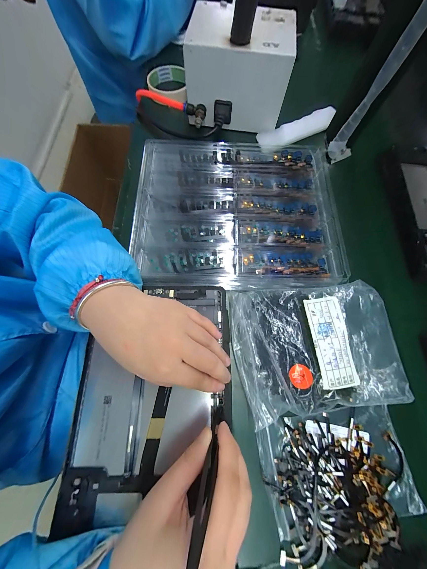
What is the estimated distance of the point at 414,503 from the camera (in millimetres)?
193

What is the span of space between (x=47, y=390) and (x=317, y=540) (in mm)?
371

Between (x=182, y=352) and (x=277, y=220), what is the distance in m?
0.21

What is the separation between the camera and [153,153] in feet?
0.97

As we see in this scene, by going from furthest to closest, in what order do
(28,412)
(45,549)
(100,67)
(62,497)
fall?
1. (100,67)
2. (28,412)
3. (62,497)
4. (45,549)

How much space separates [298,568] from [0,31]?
1819 mm

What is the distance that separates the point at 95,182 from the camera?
0.80 metres

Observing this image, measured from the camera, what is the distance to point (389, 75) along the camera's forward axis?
0.793 ft

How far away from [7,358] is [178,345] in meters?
0.19

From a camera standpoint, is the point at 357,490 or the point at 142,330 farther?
the point at 357,490

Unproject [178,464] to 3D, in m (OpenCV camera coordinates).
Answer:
(-0.026, 0.135, 0.147)

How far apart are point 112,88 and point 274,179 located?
606mm

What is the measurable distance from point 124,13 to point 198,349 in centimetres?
59.8

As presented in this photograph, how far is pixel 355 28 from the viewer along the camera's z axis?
45.3 cm

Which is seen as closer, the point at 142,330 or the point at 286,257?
the point at 142,330

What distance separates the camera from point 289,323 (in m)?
0.24

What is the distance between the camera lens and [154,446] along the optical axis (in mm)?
189

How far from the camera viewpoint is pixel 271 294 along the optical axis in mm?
252

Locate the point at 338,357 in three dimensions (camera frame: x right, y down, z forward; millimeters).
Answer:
(135, 79, 211)

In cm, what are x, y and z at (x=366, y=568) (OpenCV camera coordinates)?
(14.1, 26.2, 18.1)

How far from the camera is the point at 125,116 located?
0.62 metres

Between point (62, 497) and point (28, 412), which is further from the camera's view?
point (28, 412)

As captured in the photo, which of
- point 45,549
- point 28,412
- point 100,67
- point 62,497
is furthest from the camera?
point 100,67
